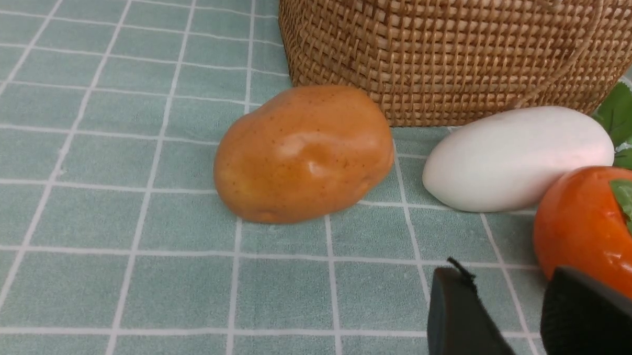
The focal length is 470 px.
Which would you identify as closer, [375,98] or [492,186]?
[492,186]

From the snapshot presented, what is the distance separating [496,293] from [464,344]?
18.6cm

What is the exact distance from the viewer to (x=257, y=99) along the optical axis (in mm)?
328

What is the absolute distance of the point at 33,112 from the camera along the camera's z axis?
0.920ft

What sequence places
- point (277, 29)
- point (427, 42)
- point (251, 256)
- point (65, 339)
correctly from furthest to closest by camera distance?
1. point (277, 29)
2. point (427, 42)
3. point (251, 256)
4. point (65, 339)

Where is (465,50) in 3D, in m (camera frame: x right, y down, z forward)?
(0.091, -0.077, 0.288)

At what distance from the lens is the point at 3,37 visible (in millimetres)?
326

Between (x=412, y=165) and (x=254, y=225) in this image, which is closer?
(x=254, y=225)

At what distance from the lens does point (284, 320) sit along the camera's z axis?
215 mm

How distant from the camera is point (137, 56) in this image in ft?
1.109

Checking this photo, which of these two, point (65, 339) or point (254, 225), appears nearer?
point (65, 339)

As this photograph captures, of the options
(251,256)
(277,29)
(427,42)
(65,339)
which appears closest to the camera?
(65,339)

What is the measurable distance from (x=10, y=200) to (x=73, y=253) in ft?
0.154

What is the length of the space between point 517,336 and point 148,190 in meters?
0.203

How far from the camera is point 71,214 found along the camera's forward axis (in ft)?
0.771

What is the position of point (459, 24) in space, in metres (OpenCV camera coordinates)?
(0.083, -0.089, 0.274)

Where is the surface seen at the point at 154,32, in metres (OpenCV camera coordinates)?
(-0.123, -0.111, 0.364)

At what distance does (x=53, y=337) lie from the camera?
0.628 feet

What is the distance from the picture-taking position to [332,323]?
21.8 cm

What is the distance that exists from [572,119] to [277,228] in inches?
7.15

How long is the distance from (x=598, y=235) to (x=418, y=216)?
0.095m

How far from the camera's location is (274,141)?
0.216 meters
